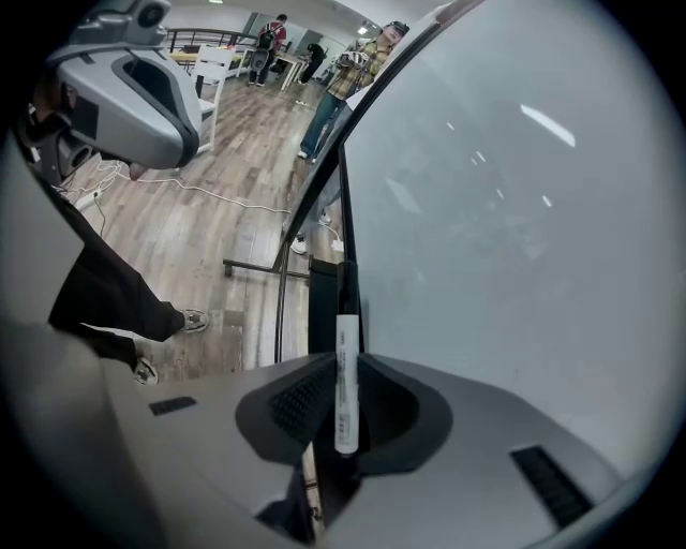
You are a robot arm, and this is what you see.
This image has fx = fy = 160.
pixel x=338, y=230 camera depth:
1381 millimeters
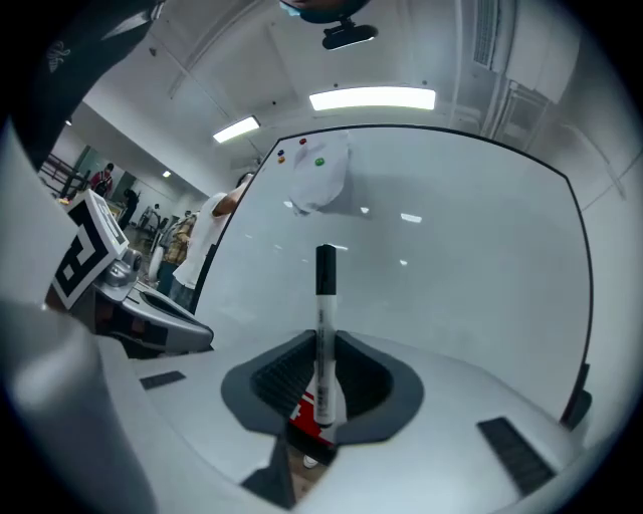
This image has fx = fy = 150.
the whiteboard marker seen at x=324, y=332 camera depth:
104 millimeters
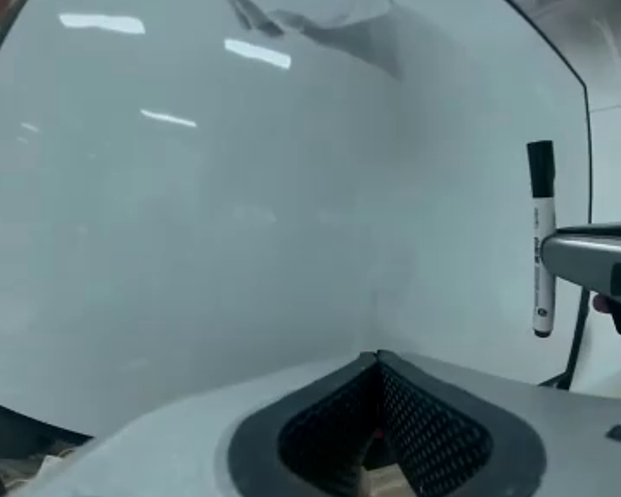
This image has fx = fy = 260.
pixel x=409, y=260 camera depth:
327 millimeters
